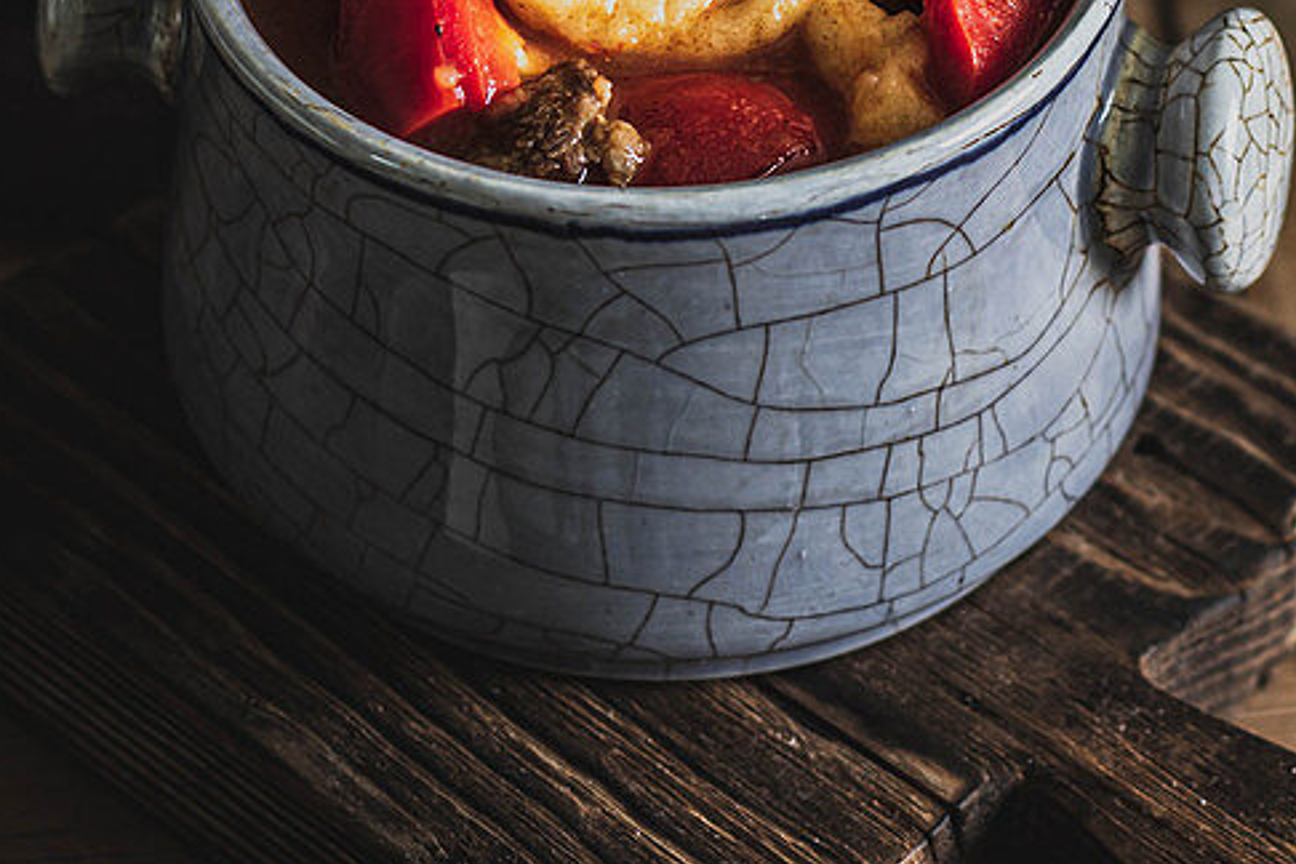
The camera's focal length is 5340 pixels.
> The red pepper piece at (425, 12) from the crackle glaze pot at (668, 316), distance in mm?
46 millimeters
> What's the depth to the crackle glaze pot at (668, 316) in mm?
594 millimeters
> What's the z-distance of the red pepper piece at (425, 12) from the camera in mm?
609 millimeters
